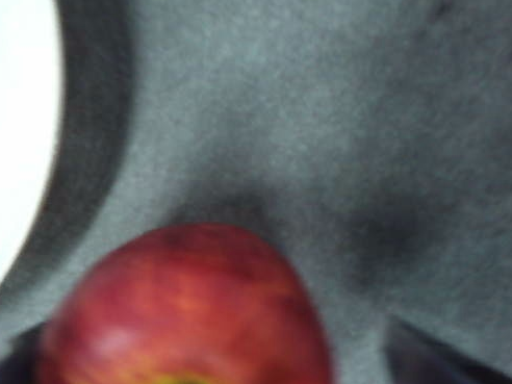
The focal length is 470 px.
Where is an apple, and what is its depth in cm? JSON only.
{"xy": [184, 352], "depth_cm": 9.2}
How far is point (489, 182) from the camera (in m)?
0.141
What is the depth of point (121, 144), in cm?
15.2
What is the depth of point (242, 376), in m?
0.092
